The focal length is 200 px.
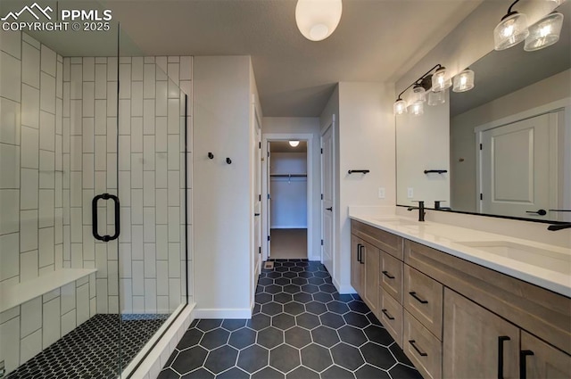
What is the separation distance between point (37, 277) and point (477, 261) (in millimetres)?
2907

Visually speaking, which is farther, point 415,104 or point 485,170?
point 415,104

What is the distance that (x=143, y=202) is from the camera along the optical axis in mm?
1879

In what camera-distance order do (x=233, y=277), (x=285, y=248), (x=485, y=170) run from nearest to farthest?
(x=485, y=170)
(x=233, y=277)
(x=285, y=248)

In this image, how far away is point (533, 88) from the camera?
1109mm

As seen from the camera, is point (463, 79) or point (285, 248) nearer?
point (463, 79)

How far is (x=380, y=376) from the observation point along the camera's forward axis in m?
1.27

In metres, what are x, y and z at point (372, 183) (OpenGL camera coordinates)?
(1.00, 0.07, -2.35)

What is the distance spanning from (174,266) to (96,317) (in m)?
0.75

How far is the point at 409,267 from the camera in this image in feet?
4.23

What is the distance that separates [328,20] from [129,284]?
2.53 m

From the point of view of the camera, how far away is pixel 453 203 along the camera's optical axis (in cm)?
163

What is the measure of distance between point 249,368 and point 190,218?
1.27 m

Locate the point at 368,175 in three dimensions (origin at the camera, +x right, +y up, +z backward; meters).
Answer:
(0.95, 0.16, -2.34)

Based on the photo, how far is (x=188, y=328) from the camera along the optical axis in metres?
1.76

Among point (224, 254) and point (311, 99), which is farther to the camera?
point (311, 99)

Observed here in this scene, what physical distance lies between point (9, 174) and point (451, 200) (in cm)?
336

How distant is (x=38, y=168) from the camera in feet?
5.39

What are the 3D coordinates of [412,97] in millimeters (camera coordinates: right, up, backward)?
(1247, 901, -1997)

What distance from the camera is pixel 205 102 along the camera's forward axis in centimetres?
192

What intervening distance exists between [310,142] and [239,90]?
169 cm

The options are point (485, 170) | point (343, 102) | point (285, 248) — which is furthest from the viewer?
point (285, 248)

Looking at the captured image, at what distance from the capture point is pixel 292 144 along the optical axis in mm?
4648
